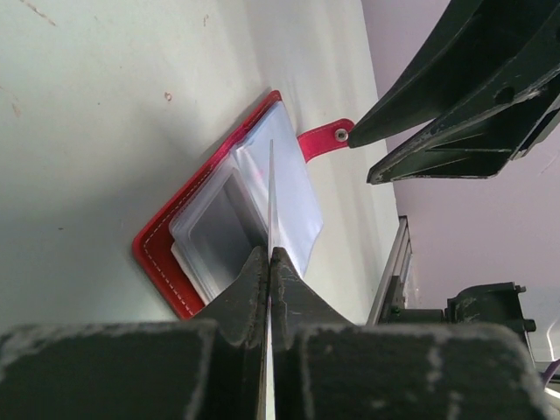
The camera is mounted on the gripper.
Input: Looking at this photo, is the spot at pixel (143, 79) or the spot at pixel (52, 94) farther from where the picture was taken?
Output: the spot at pixel (143, 79)
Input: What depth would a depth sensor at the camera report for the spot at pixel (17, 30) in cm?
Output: 10.4 centimeters
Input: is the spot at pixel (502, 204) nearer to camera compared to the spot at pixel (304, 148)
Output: no
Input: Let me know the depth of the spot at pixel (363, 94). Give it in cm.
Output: 51.6 centimeters
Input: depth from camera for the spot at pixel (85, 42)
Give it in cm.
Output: 12.4 centimeters
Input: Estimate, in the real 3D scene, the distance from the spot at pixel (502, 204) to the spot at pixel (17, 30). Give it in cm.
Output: 72.6 centimeters
